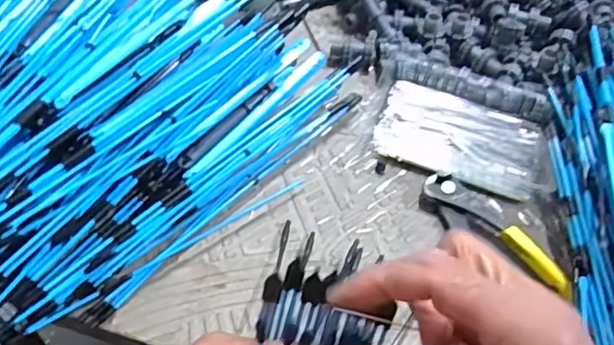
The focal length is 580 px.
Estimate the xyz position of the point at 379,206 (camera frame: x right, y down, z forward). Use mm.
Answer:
(53, 25, 423)

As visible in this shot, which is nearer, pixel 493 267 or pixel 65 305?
pixel 493 267

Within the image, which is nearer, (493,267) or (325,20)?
(493,267)

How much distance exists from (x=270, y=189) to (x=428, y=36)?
0.20m

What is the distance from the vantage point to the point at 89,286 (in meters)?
0.35

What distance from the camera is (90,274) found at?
35.2cm

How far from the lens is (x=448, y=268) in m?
0.20

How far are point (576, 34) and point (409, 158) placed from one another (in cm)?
19.0

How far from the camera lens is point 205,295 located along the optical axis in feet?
1.23

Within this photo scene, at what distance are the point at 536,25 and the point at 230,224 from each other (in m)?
0.32

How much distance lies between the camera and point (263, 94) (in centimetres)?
43.2

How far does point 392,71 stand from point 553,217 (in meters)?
0.17

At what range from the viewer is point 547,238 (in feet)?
1.36

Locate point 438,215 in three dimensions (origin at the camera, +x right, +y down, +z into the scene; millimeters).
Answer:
(94, 31, 419)

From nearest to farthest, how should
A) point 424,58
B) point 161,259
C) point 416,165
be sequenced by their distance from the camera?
1. point 161,259
2. point 416,165
3. point 424,58

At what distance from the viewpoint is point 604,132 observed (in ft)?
1.33

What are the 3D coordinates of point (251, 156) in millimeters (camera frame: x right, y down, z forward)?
(-40, -11, 424)

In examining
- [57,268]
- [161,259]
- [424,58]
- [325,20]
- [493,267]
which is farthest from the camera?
[325,20]

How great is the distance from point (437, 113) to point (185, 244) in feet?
0.75

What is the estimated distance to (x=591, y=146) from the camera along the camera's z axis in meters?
0.40

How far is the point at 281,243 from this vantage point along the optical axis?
39.7 cm

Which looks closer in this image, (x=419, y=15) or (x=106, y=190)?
(x=106, y=190)

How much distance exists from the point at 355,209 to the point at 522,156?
13.8 cm
